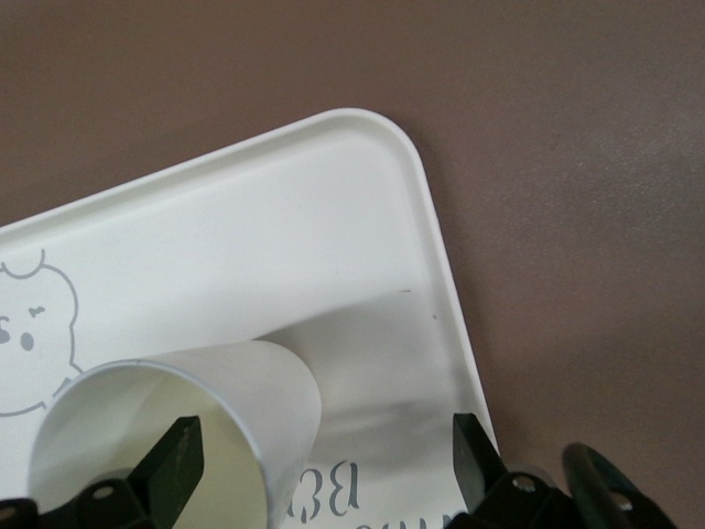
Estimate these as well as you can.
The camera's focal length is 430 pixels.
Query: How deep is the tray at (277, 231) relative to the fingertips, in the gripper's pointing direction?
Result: Approx. 0.039 m.
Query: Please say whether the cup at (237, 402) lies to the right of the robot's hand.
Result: No
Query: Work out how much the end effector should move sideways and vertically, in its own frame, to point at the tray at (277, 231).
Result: Move 0.024 m to the left and 0.071 m up.
